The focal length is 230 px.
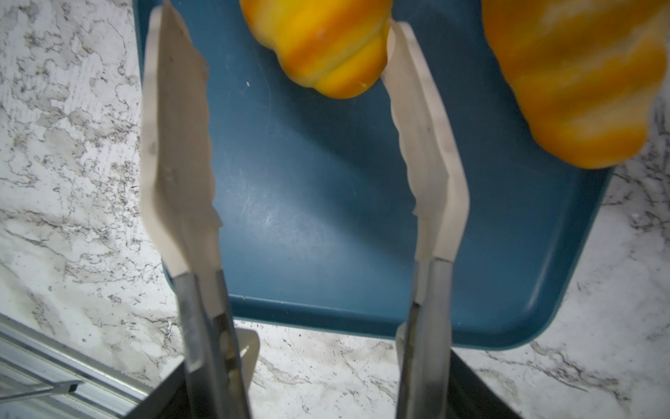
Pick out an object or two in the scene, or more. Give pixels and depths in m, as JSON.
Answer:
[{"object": "small croissant", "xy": [318, 44], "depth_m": 0.097}]

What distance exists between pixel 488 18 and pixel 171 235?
16.1 centimetres

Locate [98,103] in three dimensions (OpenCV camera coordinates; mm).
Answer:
(-149, -60, 154)

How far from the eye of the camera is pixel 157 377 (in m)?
0.210

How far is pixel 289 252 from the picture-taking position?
0.544 ft

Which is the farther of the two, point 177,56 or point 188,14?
point 188,14

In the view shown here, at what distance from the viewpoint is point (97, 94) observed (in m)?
0.153

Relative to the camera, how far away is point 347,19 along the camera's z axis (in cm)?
9.2

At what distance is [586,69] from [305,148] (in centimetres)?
13.3

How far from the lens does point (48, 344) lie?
0.210 m

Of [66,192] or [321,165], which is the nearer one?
[321,165]

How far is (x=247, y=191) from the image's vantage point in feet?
0.513

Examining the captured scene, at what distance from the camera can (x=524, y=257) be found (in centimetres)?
15.5

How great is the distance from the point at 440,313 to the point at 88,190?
23.3 cm

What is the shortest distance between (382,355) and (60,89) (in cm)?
29.0

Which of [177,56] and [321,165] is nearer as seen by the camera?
[177,56]

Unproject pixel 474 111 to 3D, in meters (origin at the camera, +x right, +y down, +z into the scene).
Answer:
(0.086, -0.048, 0.134)

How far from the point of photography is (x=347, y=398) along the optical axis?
20.1 cm
